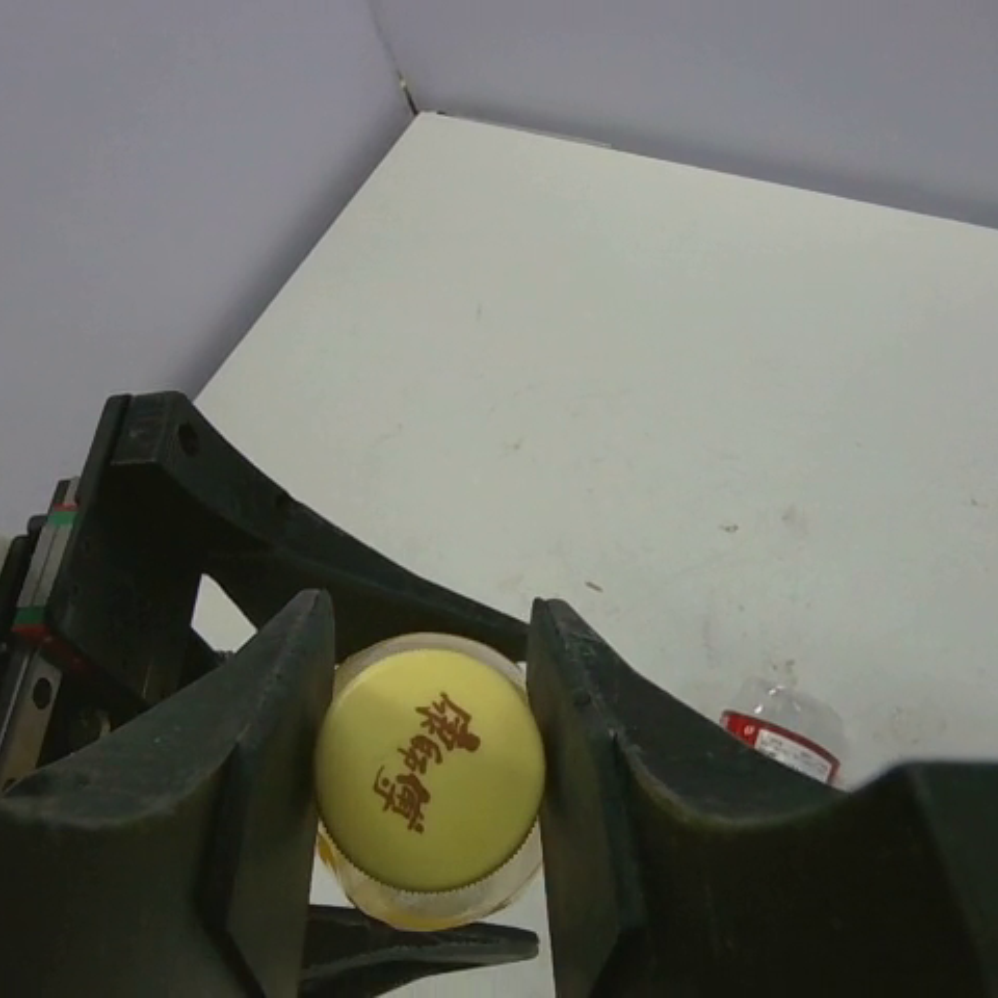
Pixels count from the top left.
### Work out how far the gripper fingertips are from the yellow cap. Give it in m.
0.046 meters

